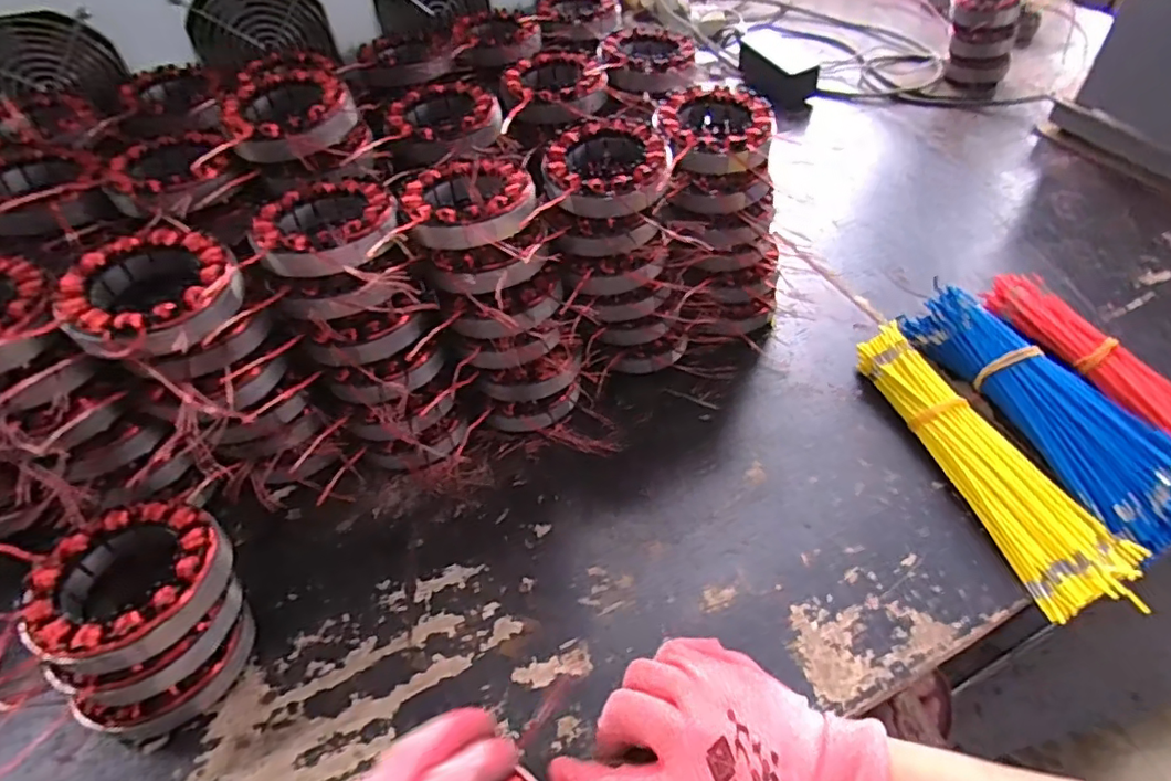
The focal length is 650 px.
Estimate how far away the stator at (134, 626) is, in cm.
34.3
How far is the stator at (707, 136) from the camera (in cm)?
48.1
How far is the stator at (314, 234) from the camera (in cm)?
41.2
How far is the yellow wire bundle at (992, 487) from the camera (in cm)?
47.9
